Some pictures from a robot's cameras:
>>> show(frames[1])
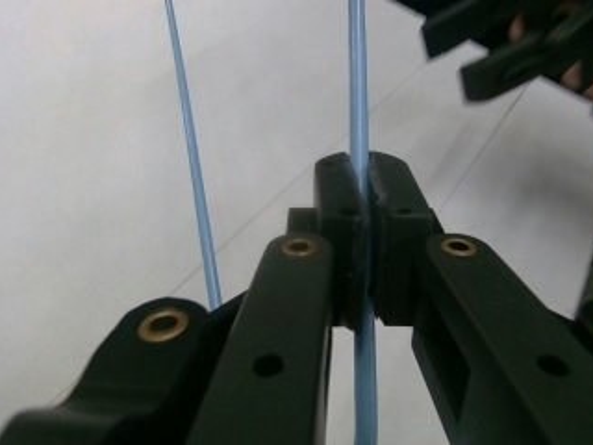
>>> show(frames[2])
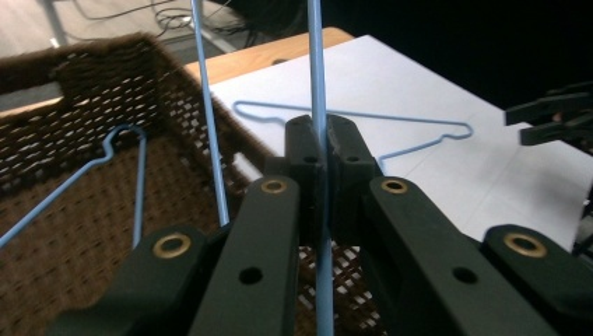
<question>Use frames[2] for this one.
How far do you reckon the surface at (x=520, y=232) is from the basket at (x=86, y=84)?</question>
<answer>34.8 centimeters.</answer>
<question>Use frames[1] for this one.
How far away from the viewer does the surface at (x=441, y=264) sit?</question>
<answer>7.2 centimeters.</answer>
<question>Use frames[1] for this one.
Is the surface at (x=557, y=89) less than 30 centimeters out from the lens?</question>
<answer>No.</answer>
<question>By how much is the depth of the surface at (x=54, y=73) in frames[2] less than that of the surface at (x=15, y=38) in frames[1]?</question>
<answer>5.9 centimeters.</answer>
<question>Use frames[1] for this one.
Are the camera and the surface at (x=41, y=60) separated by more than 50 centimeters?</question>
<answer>No.</answer>
